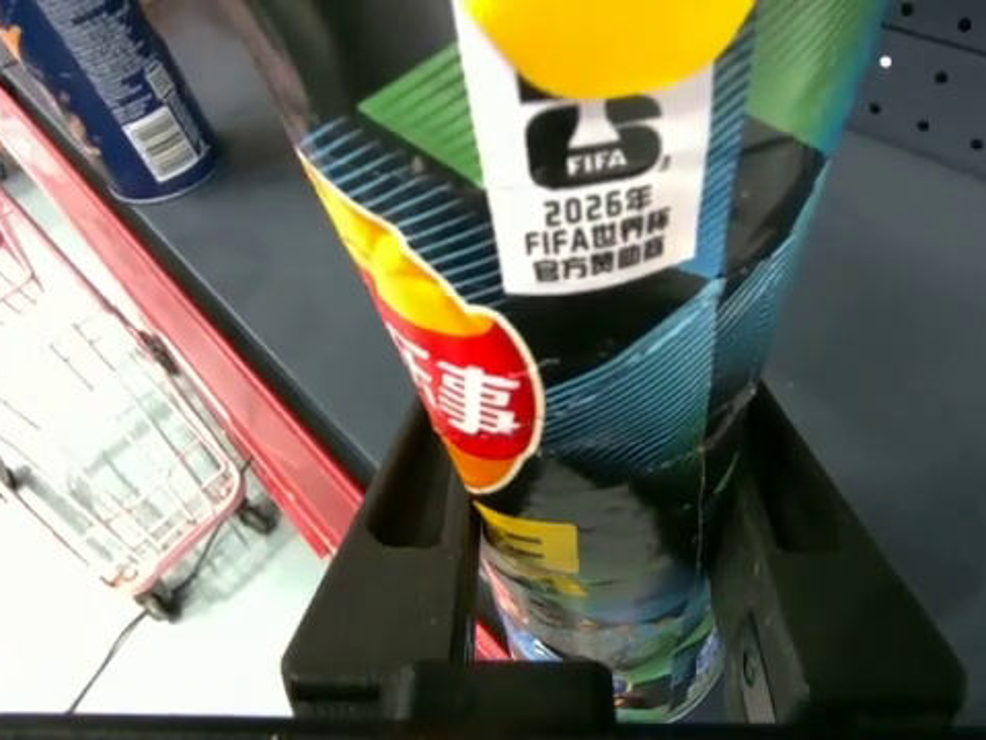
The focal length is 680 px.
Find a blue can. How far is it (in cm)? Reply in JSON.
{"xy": [89, 48], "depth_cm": 30.4}
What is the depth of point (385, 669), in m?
0.07
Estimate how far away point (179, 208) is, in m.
0.35
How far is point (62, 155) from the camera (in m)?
0.41
